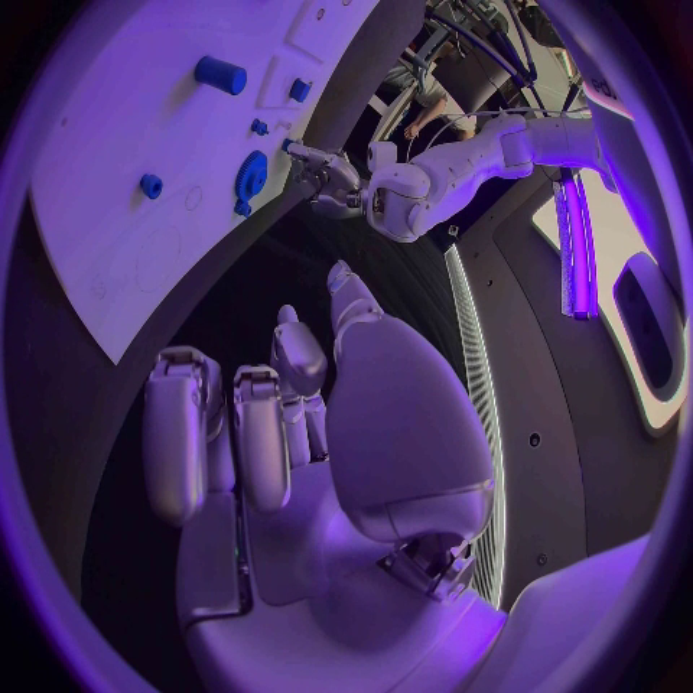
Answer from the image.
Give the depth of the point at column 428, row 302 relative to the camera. About 156.0 centimeters from the camera.
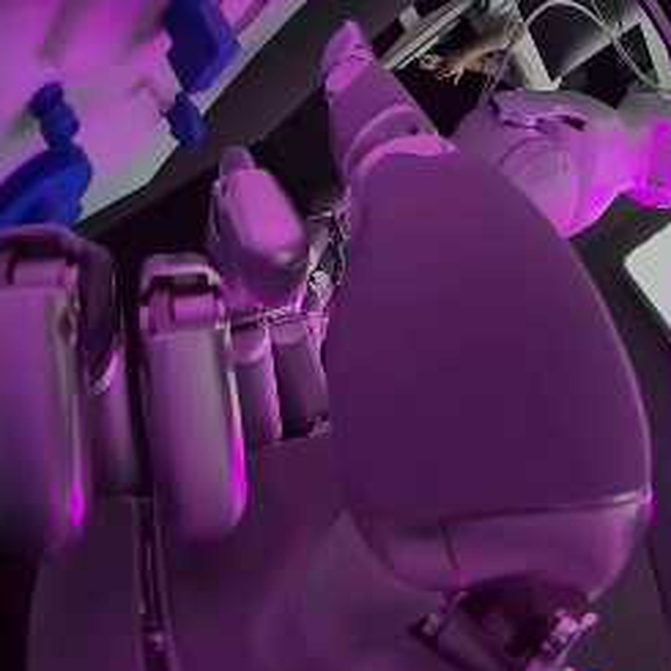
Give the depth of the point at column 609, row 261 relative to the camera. About 205.2 centimeters from the camera.
